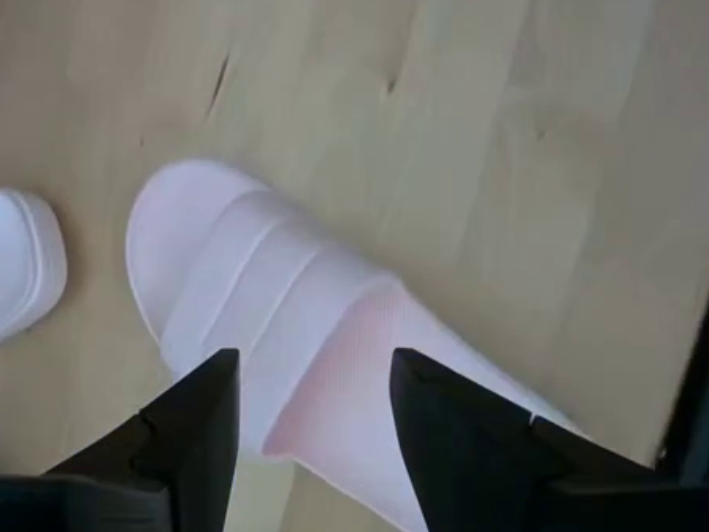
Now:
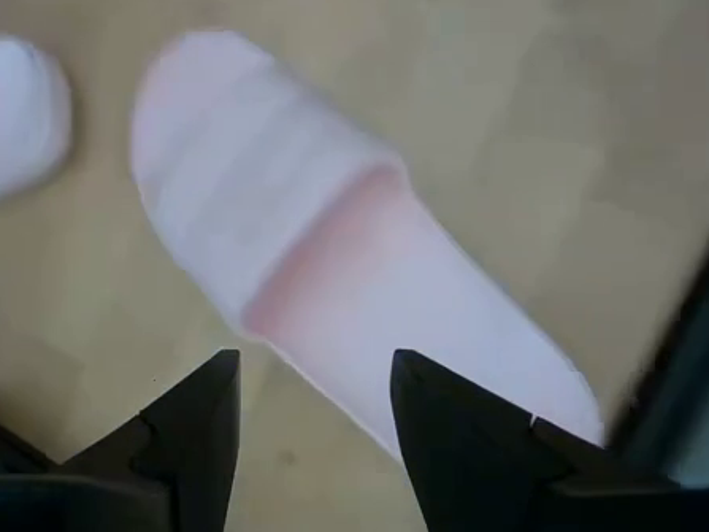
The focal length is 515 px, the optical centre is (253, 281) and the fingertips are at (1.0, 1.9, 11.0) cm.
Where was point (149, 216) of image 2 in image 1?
[158, 343]
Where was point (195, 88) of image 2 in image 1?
[186, 218]
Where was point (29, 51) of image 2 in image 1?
[16, 199]
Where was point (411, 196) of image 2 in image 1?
[413, 303]
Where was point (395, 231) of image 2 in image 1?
[403, 336]
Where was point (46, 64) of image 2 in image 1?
[35, 209]
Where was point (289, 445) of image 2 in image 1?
out of view
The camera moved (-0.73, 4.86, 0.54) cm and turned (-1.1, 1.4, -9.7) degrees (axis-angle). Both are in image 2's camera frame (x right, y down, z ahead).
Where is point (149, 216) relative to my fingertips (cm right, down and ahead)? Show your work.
In image 1: (158, 343)
Lens distortion: small
Corrected for the turn = (158, 343) rotated by (1.1, -1.4, 9.7) degrees = (137, 315)
Disparity in y = 315 - 216 = 99 px
Pixels from centre = 315 - 281 = 34 px
Depth = (focal length * move down - pixels from centre * move ahead) / disparity = (515 * 4.86 - 34 * 0.54) / 99 = (2502.9 - 18.36) / 99 = 2484.54 / 99 = 25.1 cm
Right of the camera = (x - centre x) * depth / focal length = (149 - 253) * 25.1 / 515 = -5.1 cm
Down from the camera = (y - centre y) * depth / focal length = (216 - 281) * 25.1 / 515 = -3.2 cm
From the fingertips = (right, down, depth) - fingertips = (-5.1, -3.2, 25.1) - (1.0, 1.9, 11.0) = (-6.1, -5.1, 14.1) cm
Between the fingers? no
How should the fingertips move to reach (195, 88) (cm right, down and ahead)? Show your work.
In image 1: (186, 218)
Lens distortion: small
Corrected for the turn = (186, 218) rotated by (1.1, -1.4, 9.7) degrees = (186, 196)
Disparity in y = 196 - 88 = 108 px
Pixels from centre = 196 - 281 = -85 px
Depth = (focal length * move down - pixels from centre * move ahead) / disparity = (515 * 4.86 - (-85) * 0.54) / 108 = (2502.9 - (-45.9)) / 108 = 2548.8 / 108 = 23.6 cm
Right of the camera = (x - centre x) * depth / focal length = (195 - 253) * 23.6 / 515 = -2.7 cm
Down from the camera = (y - centre y) * depth / focal length = (88 - 281) * 23.6 / 515 = -8.8 cm
From the fingertips = (right, down, depth) - fingertips = (-2.7, -8.8, 23.6) - (1.0, 1.9, 11.0) = (-3.7, -10.7, 12.6) cm
Between the fingers? no
